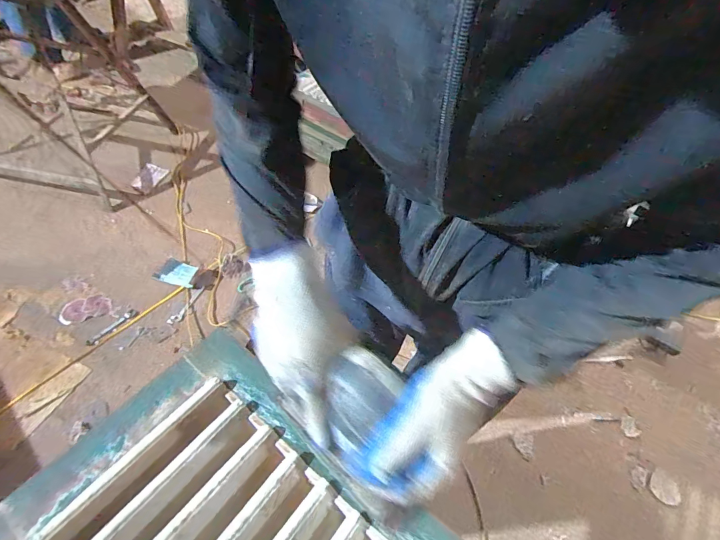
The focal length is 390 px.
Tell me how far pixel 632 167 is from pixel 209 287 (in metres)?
1.42

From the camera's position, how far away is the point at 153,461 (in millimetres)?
406

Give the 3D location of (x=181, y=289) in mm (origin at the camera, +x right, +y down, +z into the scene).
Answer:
(-660, 70, 1438)

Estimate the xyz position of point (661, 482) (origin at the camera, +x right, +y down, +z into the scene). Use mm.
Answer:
(890, 628, 1152)

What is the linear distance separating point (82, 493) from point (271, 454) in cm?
17.8

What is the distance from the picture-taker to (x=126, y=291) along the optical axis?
1.43m

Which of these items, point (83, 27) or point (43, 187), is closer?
point (83, 27)

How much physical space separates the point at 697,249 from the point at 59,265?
1.85 meters

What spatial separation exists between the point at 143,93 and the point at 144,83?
0.46 meters

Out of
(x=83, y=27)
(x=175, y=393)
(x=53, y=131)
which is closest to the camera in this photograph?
(x=175, y=393)

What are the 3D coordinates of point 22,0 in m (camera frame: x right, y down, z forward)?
(-1.087, -0.868, 1.255)

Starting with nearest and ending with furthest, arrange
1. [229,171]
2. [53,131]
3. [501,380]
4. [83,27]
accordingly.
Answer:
1. [501,380]
2. [229,171]
3. [83,27]
4. [53,131]

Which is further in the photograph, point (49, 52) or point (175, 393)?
point (49, 52)

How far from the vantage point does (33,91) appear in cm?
201.3

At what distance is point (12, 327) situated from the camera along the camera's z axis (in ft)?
4.33

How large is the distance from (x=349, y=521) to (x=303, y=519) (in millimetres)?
45

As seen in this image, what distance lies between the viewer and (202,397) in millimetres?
443

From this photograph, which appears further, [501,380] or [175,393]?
[175,393]

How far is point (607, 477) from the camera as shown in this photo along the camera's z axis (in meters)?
1.16

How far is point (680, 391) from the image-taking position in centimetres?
140.4

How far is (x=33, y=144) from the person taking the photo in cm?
200.2

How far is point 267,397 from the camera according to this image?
0.45m

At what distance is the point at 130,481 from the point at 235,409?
116 millimetres
